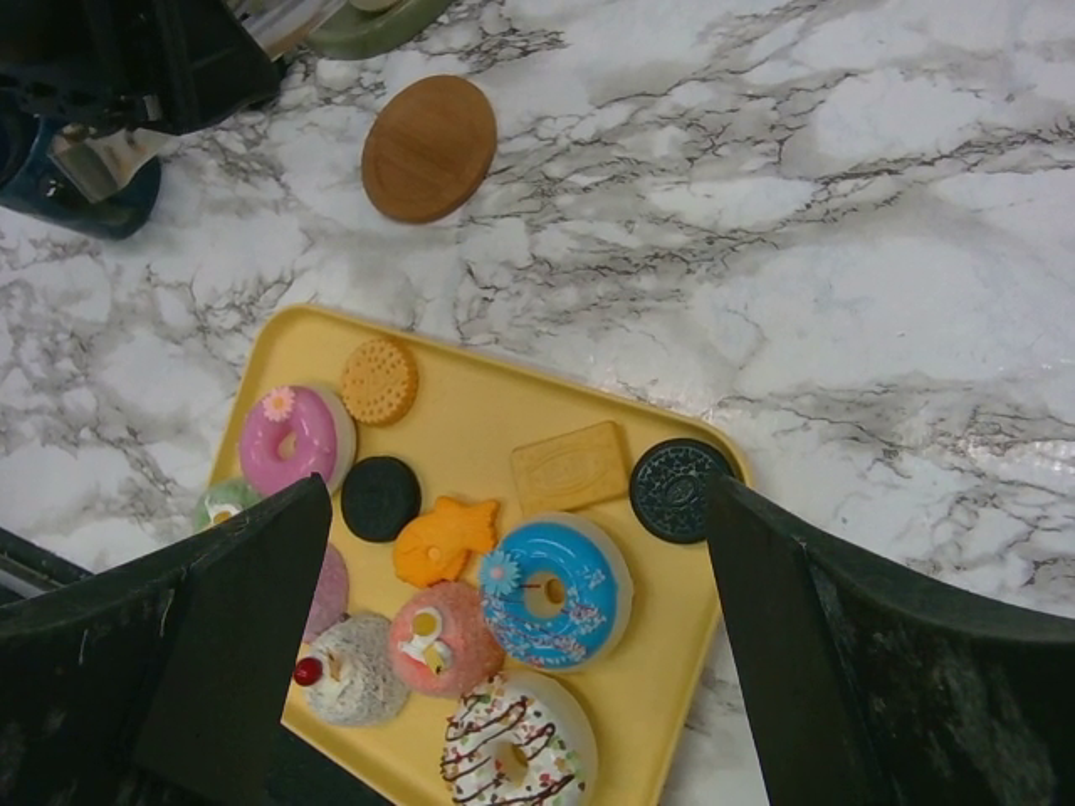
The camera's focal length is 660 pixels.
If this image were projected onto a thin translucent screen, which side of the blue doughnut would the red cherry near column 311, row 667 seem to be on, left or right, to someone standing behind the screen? right
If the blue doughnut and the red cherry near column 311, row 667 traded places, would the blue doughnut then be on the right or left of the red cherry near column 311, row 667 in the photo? left
